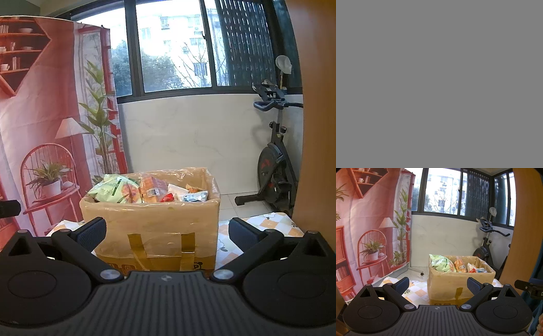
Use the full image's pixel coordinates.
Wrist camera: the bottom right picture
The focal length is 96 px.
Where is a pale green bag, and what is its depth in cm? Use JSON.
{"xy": [442, 263], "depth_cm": 40.2}
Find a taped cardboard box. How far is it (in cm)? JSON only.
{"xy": [452, 284], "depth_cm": 36.0}
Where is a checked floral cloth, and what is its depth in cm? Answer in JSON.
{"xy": [415, 291], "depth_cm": 54.0}
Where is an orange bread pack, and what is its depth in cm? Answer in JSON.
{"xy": [460, 265], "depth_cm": 43.3}
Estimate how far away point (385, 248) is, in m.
1.008
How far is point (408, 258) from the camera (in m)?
1.482
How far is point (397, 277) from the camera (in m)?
1.354
